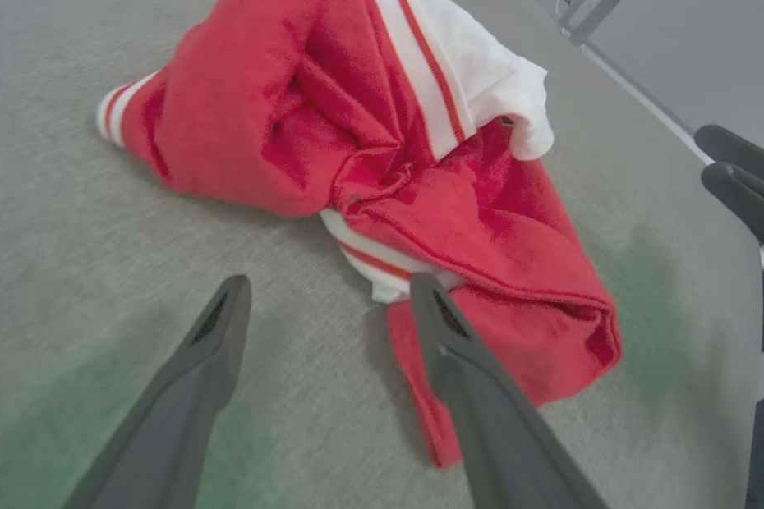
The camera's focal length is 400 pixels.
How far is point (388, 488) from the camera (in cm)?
13.6
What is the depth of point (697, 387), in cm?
23.8
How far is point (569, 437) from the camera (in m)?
0.182
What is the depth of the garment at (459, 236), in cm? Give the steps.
Physical span ≈ 20.8 cm
Opposite edges: (219, 0), (600, 375)
Apparent span = √((600 - 219)² + (375 - 0)²) = 535 px
Depth = focal length · physical span / apparent span = 400 · 20.8 / 535 = 15.6 cm
